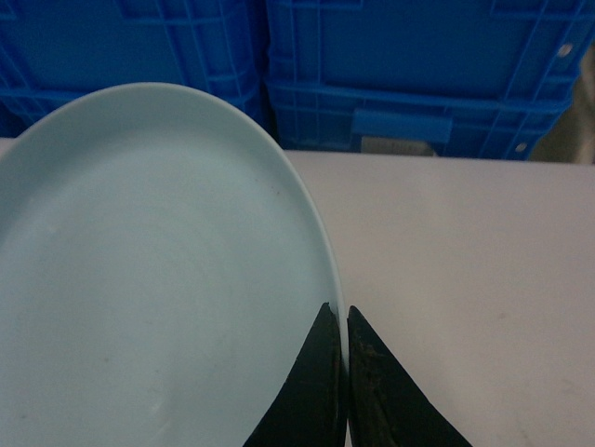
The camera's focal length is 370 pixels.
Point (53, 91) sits 409mm from the camera.
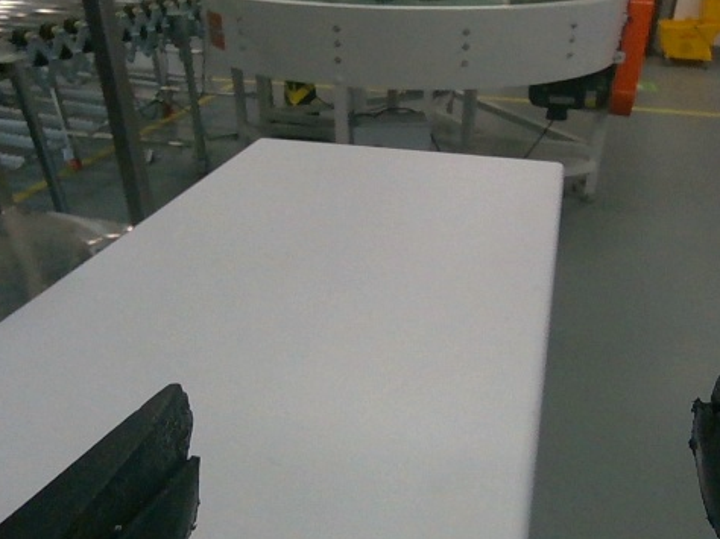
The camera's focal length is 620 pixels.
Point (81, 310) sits 599mm from the camera.
